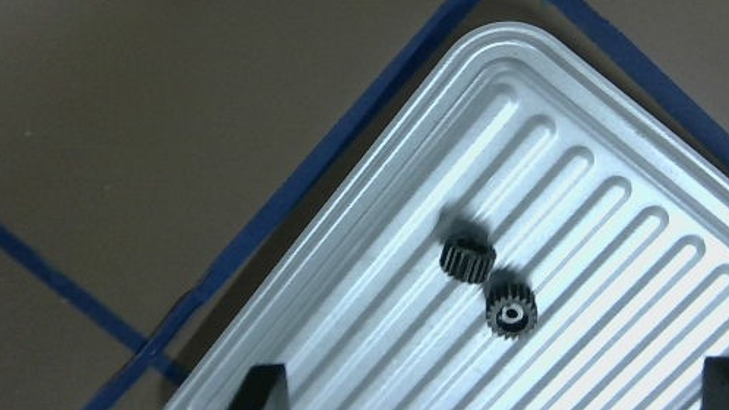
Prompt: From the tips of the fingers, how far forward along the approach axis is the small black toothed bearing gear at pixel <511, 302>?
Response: approximately 11.6 cm

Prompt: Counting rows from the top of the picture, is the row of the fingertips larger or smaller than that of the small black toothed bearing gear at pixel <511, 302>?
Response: larger

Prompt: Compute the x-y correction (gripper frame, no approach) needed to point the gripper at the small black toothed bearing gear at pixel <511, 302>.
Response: right: 1.7 cm; down: 2.6 cm

